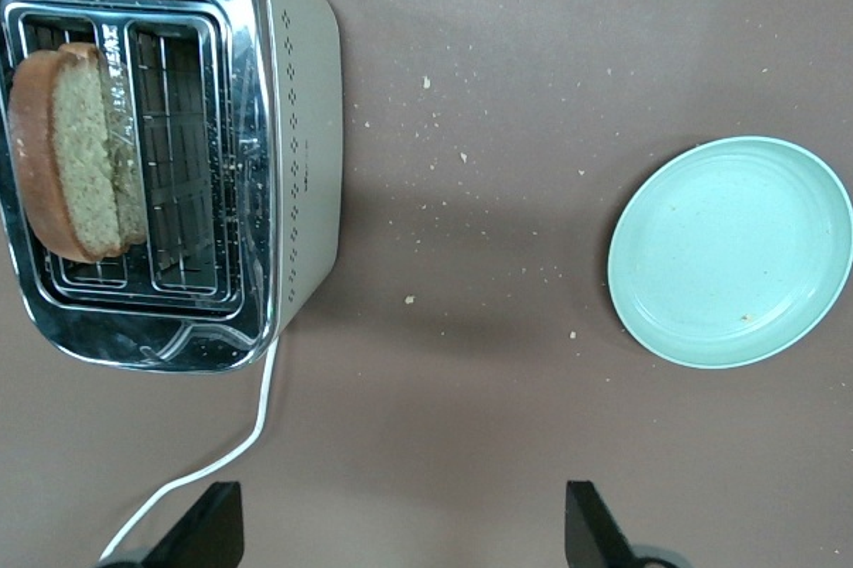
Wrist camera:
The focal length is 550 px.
To tow the toaster closer to the centre of the photo, which side of it should the rope be tied to, left or right?
Right
To measure how far the toaster is from the gripper, holding the tape's zero end at the gripper, which way would the tape run as seen from the camera, left or right?
Left
To reach the blue plate at <733, 250> from the image centre, should the gripper move away from or towards the image's left edge?
Away from
